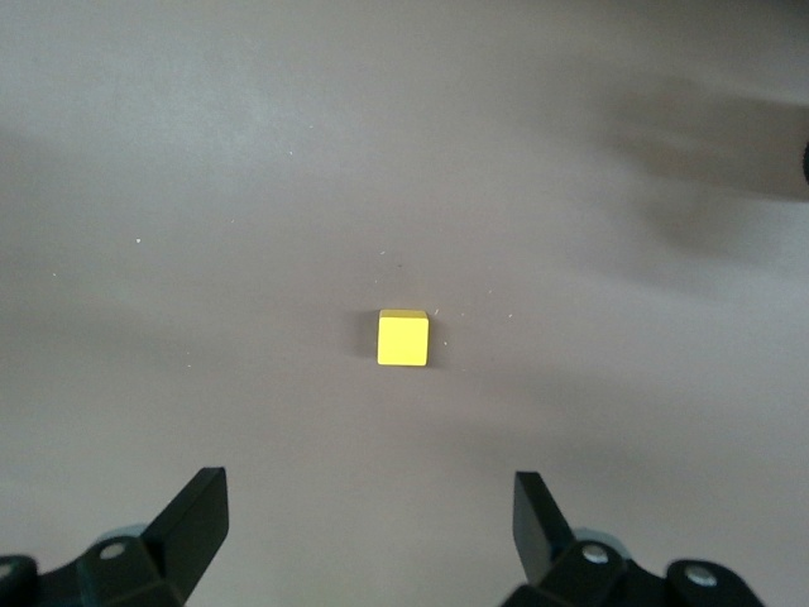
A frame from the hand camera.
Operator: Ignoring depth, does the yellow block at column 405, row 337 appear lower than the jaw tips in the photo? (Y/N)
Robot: N.
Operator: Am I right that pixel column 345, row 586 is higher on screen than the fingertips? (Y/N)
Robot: N.
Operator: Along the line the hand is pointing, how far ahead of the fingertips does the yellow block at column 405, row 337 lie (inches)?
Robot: 13.0 inches.
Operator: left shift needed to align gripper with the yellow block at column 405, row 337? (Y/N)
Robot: N.
